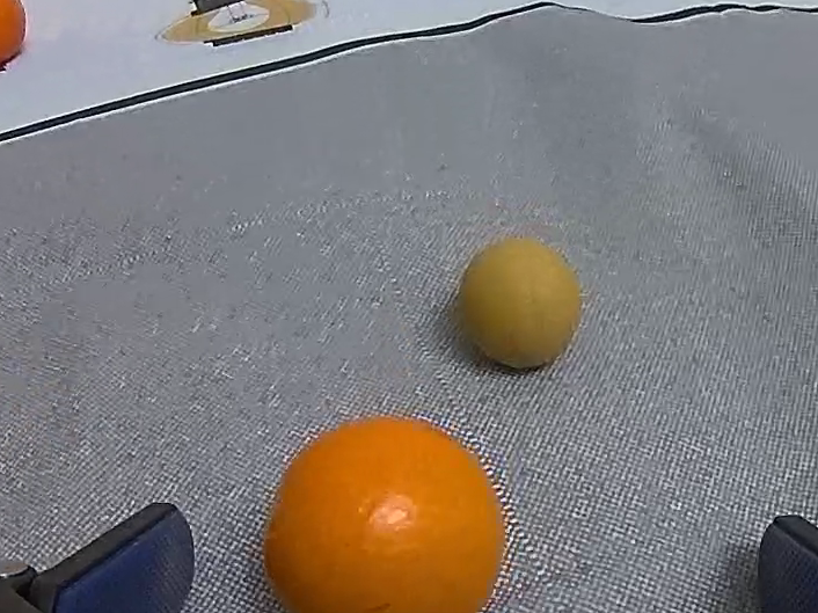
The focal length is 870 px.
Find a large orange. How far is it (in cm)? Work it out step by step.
Position in the image: (386, 534)
Opposite edges: (264, 537), (505, 537)
Span in pixels = 505 - 264 = 241 px
Real span ≈ 3.6 cm
Depth = focal length * real span / span in pixels = 870 * 3.6 / 241 = 13.0 cm
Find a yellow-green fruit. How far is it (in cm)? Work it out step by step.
Position in the image: (520, 301)
Opposite edges: (497, 368), (539, 241)
Span in pixels = sqrt((539 - 497)^2 + (368 - 241)^2) = 134 px
Real span ≈ 2.8 cm
Depth = focal length * real span / span in pixels = 870 * 2.8 / 134 = 18.2 cm
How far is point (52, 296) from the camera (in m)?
0.191
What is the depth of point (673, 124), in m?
0.252
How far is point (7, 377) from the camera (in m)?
0.171
